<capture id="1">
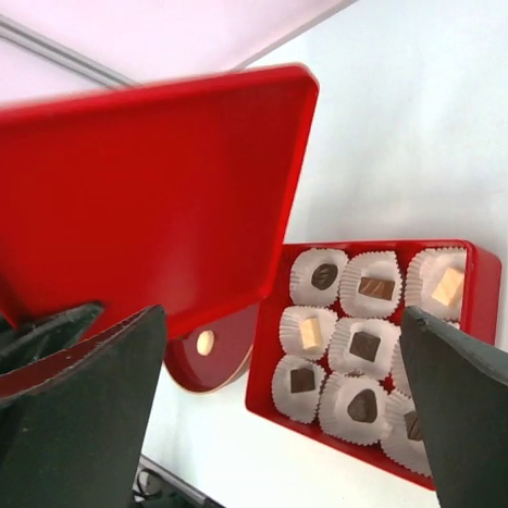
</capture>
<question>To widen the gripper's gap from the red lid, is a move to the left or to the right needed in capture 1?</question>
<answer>right</answer>
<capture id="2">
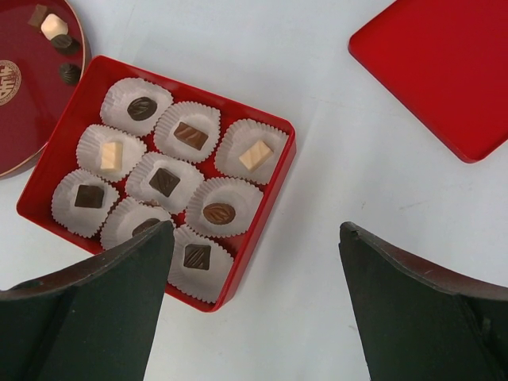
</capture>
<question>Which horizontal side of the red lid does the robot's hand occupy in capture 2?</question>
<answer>right</answer>
